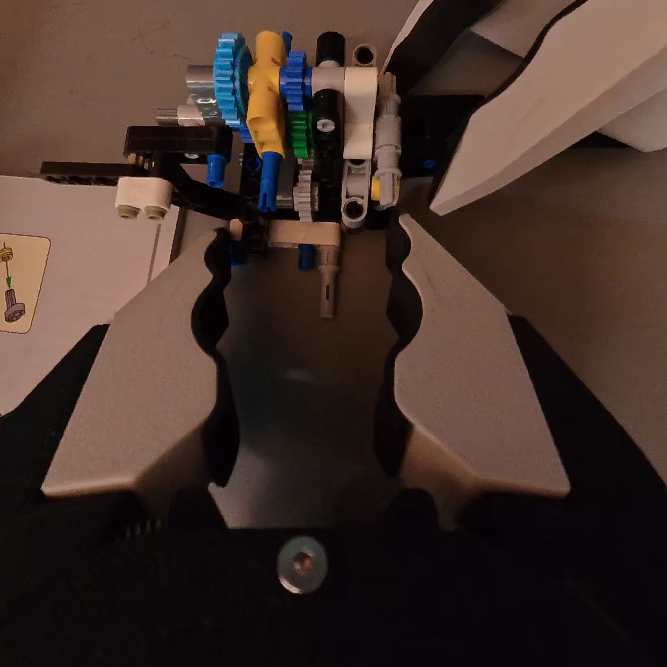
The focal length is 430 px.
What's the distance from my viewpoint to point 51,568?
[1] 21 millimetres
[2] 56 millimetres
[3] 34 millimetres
2
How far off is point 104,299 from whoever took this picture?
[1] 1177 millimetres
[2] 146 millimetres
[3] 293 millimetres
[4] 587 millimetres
2
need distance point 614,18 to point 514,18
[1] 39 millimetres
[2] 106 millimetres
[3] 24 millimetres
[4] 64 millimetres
4
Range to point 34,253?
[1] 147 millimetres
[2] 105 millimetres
1
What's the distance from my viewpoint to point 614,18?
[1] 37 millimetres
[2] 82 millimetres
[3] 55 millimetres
2
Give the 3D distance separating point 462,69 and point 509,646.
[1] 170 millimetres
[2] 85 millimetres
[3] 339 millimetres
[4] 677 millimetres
1
